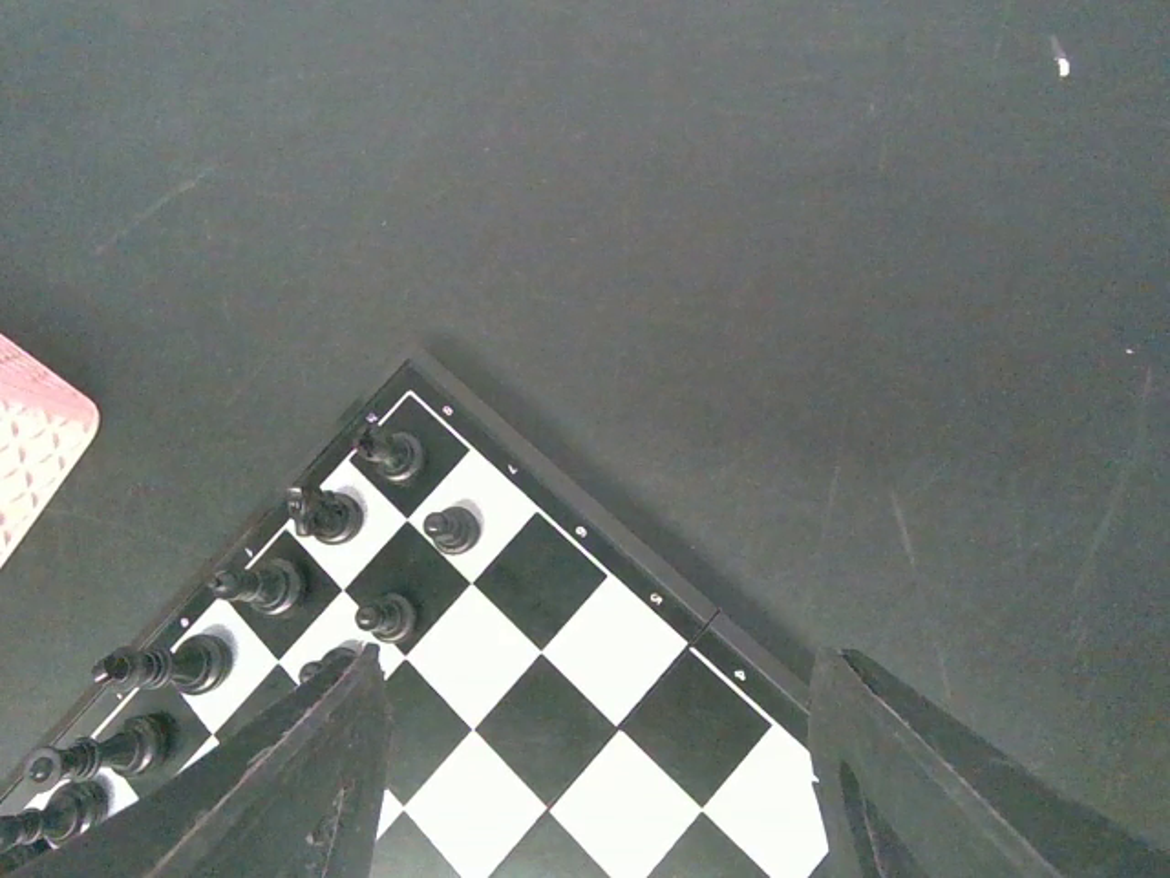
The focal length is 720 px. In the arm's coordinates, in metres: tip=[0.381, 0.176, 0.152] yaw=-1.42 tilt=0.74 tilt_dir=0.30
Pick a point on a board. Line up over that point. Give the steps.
Board: pixel (591, 727)
Going straight down, the gripper lands at: (652, 665)
Gap right in the picture: about -0.018 m
Gap up in the picture: about -0.019 m
Picture right, in the arm's axes = (cos(yaw), sin(yaw)) = (cos(-1.42), sin(-1.42)) = (0.150, -0.989)
Picture up, in the arm's axes = (-sin(yaw), cos(yaw)) = (0.989, 0.150)
Move = gap right * picture right + gap up * picture up = -0.018 * (0.150, -0.989) + (-0.019) * (0.989, 0.150) = (-0.021, 0.015) m
New position = tip + move = (0.381, 0.176) + (-0.021, 0.015) = (0.360, 0.191) m
Distance to move = sqrt((-0.021)^2 + 0.015^2) = 0.026 m
Already lined up (within 0.02 m)? 0.026 >= 0.02, so no
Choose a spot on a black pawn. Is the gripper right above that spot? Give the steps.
Black pawn: pixel (452, 529)
Going straight down, the gripper lands at: (652, 665)
Gap right in the picture: about -0.062 m
Gap up in the picture: about 0.041 m
Picture right, in the arm's axes = (cos(yaw), sin(yaw)) = (cos(-1.42), sin(-1.42)) = (0.150, -0.989)
Picture up, in the arm's axes = (-sin(yaw), cos(yaw)) = (0.989, 0.150)
Move = gap right * picture right + gap up * picture up = -0.062 * (0.150, -0.989) + 0.041 * (0.989, 0.150) = (0.031, 0.067) m
New position = tip + move = (0.381, 0.176) + (0.031, 0.067) = (0.412, 0.243) m
Distance to move = sqrt(0.031^2 + 0.067^2) = 0.074 m
Lined up (within 0.02 m)? 0.074 >= 0.02, so no
